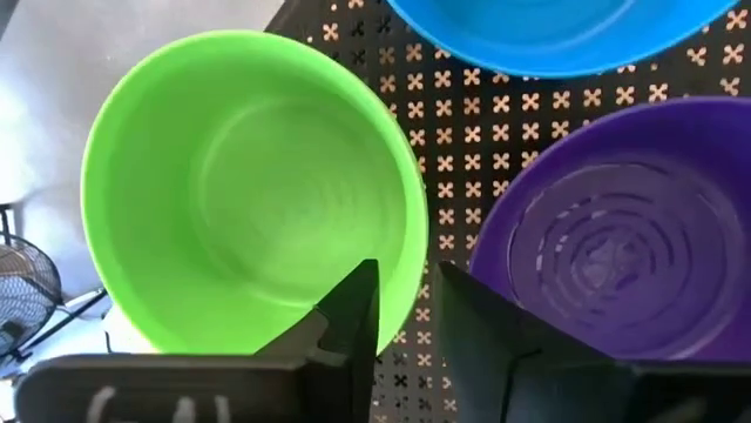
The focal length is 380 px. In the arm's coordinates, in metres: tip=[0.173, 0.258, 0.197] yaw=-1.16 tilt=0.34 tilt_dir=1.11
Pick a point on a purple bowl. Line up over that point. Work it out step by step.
Purple bowl: pixel (621, 235)
Where the gripper would land: (433, 243)
Gap right in the image ~ 0.079 m
Gap up in the image ~ 0.005 m
Image right, in the arm's axes = (cos(yaw), sin(yaw)) = (cos(-1.16), sin(-1.16)) = (0.399, -0.917)
Image up, in the arm's axes = (-sin(yaw), cos(yaw)) = (0.917, 0.399)
Move = gap right * image right + gap up * image up = 0.079 * (0.399, -0.917) + 0.005 * (0.917, 0.399) = (0.036, -0.070) m
Goal = tip + move = (0.173, 0.258) + (0.036, -0.070) = (0.209, 0.188) m
Length of the move = sqrt(0.036**2 + (-0.070)**2) = 0.079 m
Lined up already (within 0.02 m)? 0.079 >= 0.02, so no
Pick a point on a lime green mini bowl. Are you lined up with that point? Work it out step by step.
Lime green mini bowl: pixel (245, 187)
Where the gripper would land: (433, 243)
Gap right in the image ~ -0.080 m
Gap up in the image ~ 0.026 m
Image right, in the arm's axes = (cos(yaw), sin(yaw)) = (cos(-1.16), sin(-1.16)) = (0.399, -0.917)
Image up, in the arm's axes = (-sin(yaw), cos(yaw)) = (0.917, 0.399)
Move = gap right * image right + gap up * image up = -0.080 * (0.399, -0.917) + 0.026 * (0.917, 0.399) = (-0.008, 0.084) m
Goal = tip + move = (0.173, 0.258) + (-0.008, 0.084) = (0.165, 0.342) m
Length of the move = sqrt((-0.008)**2 + 0.084**2) = 0.084 m
Lined up (within 0.02 m)? 0.084 >= 0.02, so no
